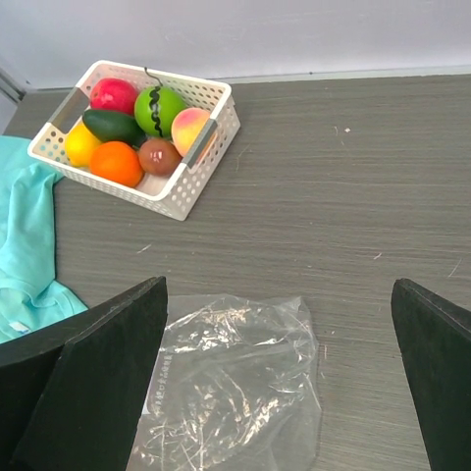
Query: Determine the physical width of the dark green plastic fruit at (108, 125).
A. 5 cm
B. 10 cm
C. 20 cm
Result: A.
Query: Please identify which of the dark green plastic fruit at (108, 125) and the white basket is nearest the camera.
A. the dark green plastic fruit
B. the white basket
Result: B.
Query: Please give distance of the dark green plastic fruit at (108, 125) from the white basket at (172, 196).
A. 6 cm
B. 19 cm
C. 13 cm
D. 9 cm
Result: B.
